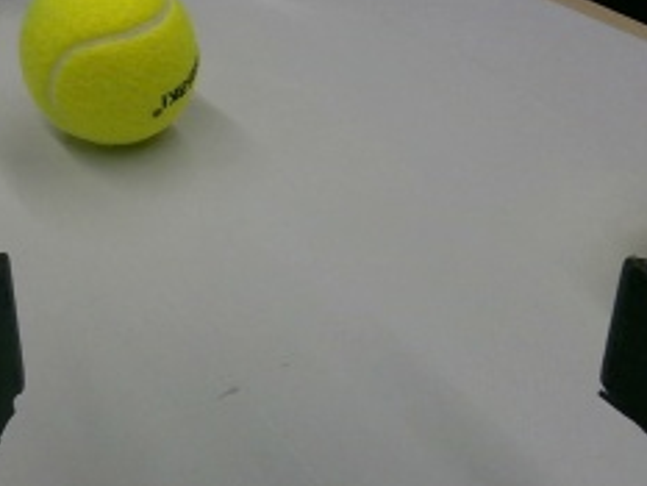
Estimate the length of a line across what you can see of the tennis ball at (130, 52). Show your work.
Physical span ≈ 6.2 cm
Edge pixels: (20, 52), (195, 52)
Span in pixels = 195 − 20 = 175 px
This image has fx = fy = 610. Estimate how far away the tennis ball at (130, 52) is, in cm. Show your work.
Depth = focal length × physical span ÷ span in pixels = 610 × 6.2 ÷ 175 = 21.6 cm
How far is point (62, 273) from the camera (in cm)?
19.7
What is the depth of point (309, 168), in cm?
25.3
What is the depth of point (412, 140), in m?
0.277
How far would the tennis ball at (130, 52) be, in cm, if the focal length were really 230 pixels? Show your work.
Depth = focal length × physical span ÷ span in pixels = 230 × 6.2 ÷ 175 = 8.1 cm
